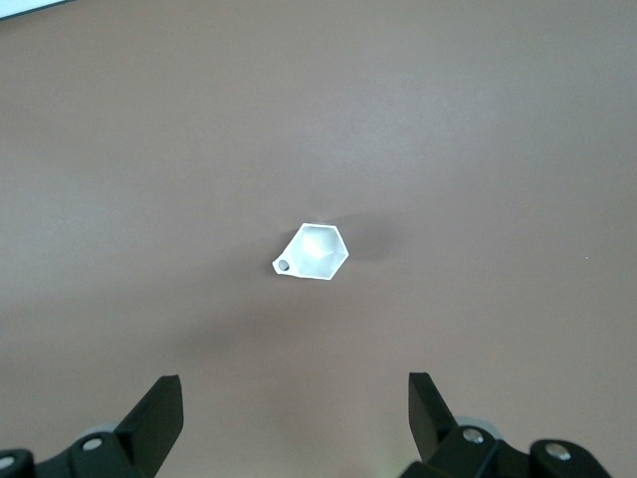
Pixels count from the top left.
<question>Advance the TCP 70 cm along its approach direction: would it remain short of the cup? Yes or no?</question>
<answer>no</answer>
